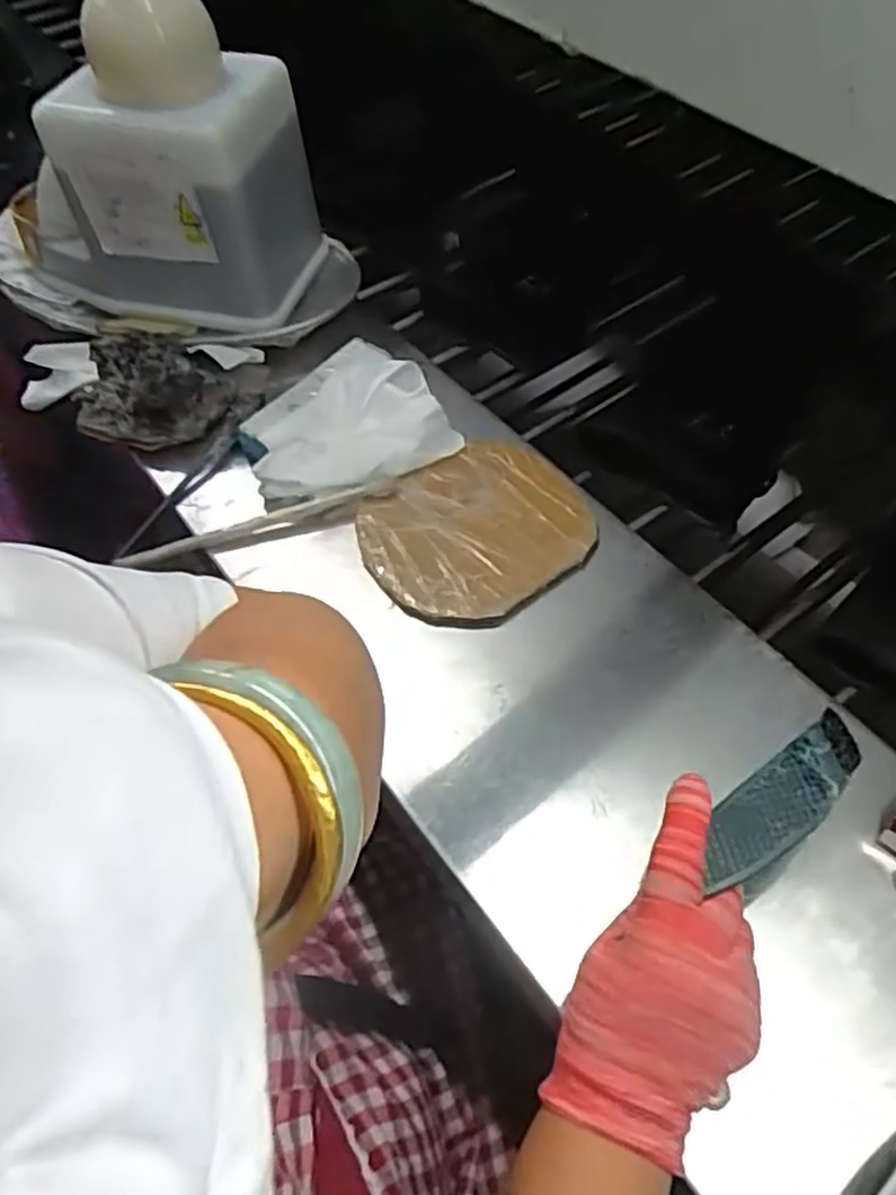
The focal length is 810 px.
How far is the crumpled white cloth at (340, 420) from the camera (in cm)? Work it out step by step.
Opposite edges: (252, 469), (432, 391)
Physical size ≈ 14.6 cm
Apparent size = √((432 - 252)² + (469 - 391)²) = 196 px
Distance from the camera = focal length × physical size / apparent size = 810 × 14.6 / 196 = 60.3 cm
